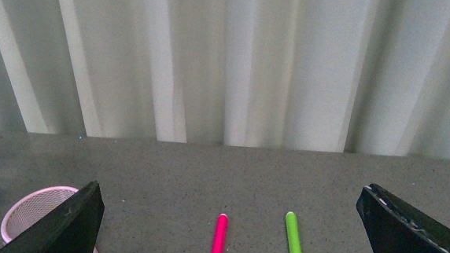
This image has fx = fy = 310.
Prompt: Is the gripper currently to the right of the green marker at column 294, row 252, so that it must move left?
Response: No.

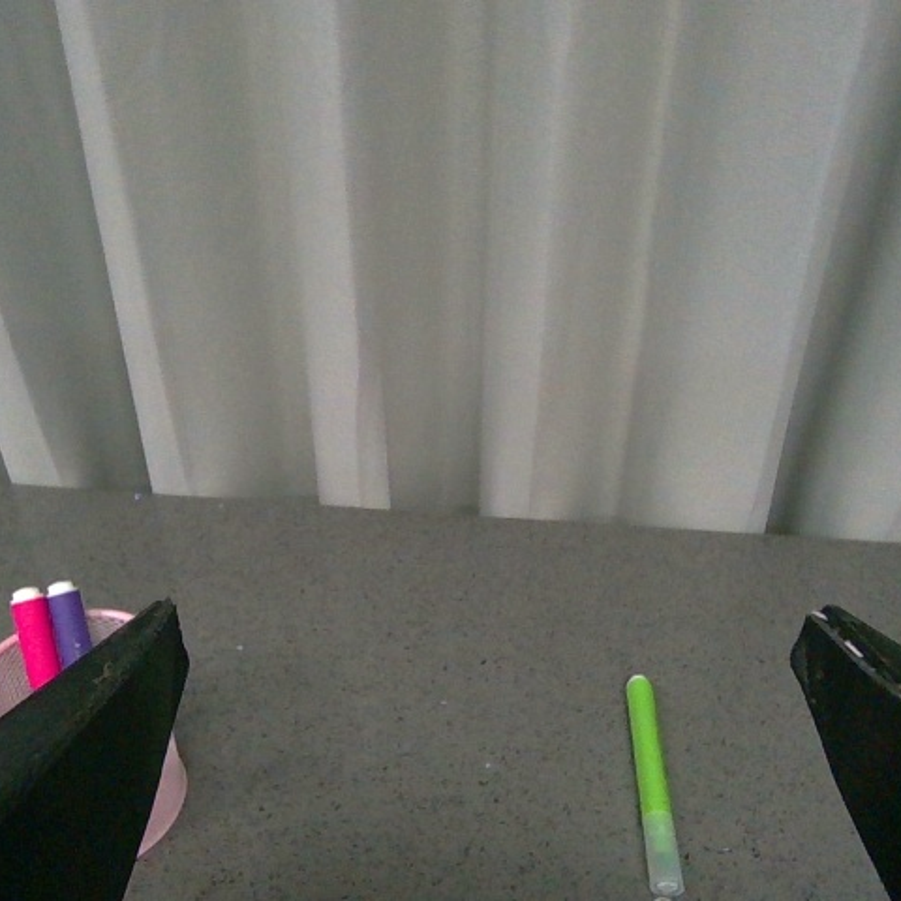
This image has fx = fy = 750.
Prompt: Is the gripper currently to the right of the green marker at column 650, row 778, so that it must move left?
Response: No.

